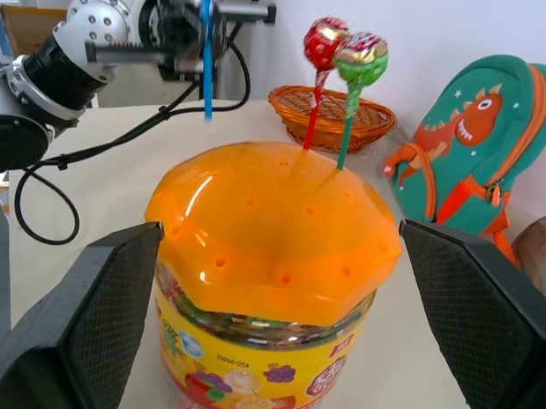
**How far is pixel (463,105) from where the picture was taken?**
54.3 centimetres.

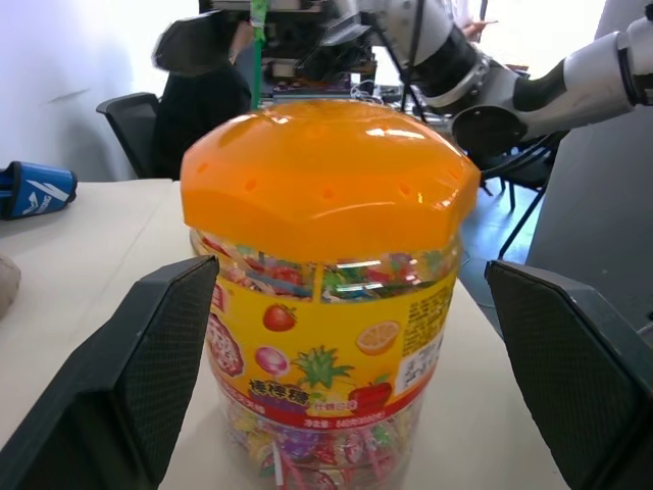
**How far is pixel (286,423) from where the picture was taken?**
18.4 centimetres.

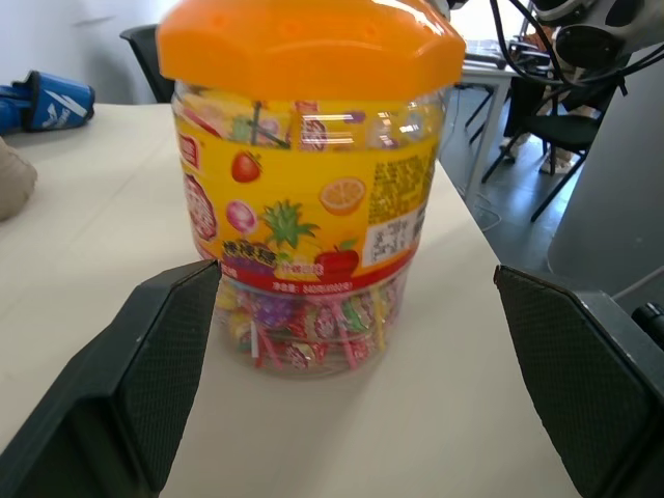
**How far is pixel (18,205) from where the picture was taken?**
38.2 centimetres.

